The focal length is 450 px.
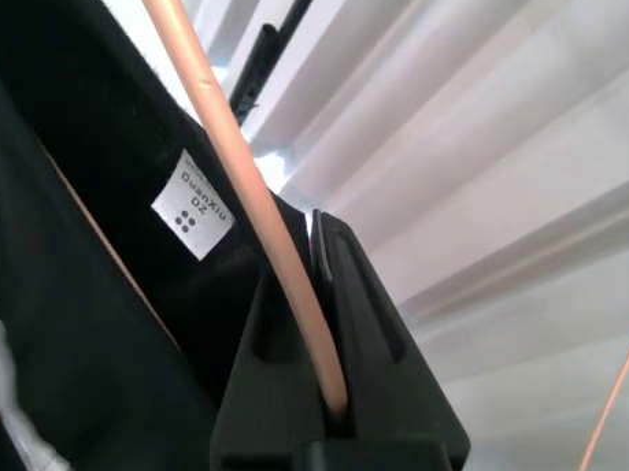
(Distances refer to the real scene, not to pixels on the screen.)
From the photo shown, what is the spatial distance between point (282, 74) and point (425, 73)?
16.71 inches

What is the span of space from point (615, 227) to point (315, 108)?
31.25 inches

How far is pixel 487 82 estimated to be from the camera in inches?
34.64

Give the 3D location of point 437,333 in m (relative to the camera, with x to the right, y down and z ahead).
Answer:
(0.303, 0.242, 1.127)

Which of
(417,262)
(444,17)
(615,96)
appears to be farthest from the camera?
(417,262)

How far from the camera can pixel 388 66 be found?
104.1cm

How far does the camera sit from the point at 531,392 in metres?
0.99

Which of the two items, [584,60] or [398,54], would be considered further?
[398,54]

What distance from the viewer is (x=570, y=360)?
90.6 centimetres

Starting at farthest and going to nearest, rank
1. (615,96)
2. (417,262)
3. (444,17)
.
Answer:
(417,262) → (444,17) → (615,96)

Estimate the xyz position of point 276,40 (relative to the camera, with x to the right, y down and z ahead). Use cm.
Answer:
(-5.7, -28.9, 65.3)

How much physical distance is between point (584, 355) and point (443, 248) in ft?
1.12

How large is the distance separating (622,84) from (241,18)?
1.03 m

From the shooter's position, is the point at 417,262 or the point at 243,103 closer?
the point at 243,103

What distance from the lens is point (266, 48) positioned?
0.67m

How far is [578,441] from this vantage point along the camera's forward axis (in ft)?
3.06

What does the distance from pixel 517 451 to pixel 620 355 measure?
0.36 m

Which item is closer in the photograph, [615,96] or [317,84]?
[615,96]

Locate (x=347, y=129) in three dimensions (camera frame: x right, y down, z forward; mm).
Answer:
(84, -277, 1171)

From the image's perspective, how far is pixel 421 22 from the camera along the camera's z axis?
95.6cm

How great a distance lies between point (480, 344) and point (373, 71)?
0.69 meters

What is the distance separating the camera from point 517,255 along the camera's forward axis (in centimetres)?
93.4

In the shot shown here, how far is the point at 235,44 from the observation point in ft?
4.67
